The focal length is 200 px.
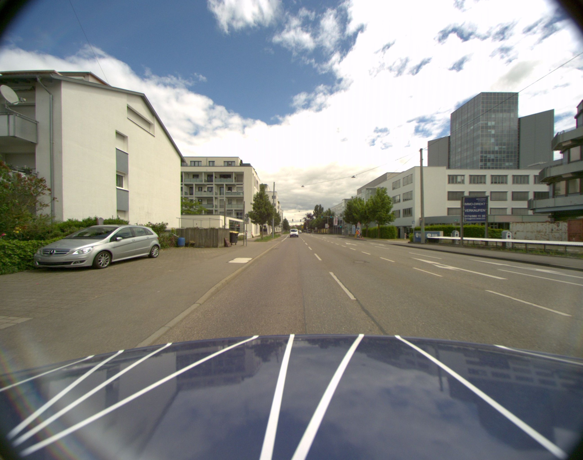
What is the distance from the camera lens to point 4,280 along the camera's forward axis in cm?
599

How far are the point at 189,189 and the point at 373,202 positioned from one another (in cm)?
3984

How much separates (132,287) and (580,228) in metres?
31.6

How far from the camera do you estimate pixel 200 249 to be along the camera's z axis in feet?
50.1

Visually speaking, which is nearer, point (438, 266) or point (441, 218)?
point (438, 266)

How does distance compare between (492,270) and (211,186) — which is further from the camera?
(211,186)

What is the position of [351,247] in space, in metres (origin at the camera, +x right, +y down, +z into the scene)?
(4.96, 1.31, 17.21)

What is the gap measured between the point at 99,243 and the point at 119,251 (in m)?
0.73

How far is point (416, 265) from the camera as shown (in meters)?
8.99

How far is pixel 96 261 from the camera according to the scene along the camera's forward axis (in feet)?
22.7

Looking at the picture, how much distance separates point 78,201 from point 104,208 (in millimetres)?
1652

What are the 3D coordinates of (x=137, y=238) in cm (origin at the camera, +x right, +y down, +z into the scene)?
(-723, 29, 952)

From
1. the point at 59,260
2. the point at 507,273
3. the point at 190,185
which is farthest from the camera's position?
the point at 190,185

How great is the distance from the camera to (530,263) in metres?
9.65

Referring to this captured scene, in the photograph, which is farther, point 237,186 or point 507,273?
point 237,186

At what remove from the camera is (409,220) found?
45.9m

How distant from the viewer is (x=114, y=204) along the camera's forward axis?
45.2 feet

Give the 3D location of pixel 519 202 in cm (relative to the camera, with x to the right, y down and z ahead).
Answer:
(5069, -655, 4580)

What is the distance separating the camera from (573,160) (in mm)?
22113

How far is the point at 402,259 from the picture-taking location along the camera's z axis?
34.2 ft

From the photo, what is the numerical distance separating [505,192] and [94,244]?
2701 inches

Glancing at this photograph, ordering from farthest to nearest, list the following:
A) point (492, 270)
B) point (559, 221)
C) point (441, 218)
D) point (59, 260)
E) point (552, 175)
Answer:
point (441, 218) > point (552, 175) > point (559, 221) > point (492, 270) > point (59, 260)

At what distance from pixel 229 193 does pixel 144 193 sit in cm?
2944
